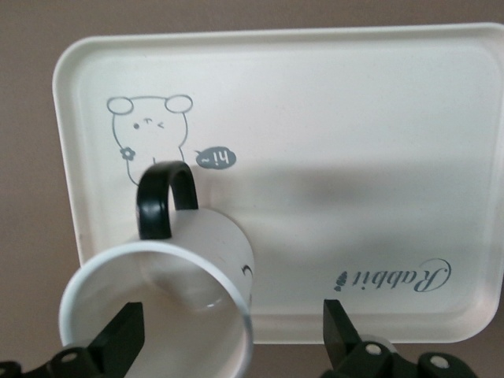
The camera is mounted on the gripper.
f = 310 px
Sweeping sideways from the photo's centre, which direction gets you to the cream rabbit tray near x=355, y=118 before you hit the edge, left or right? right
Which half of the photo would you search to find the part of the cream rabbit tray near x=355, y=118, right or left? right
